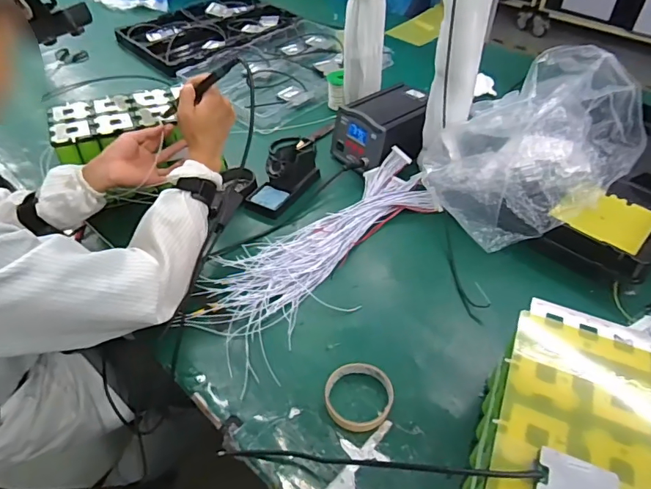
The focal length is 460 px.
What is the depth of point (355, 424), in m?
0.569
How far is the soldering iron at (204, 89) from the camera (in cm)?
69.8
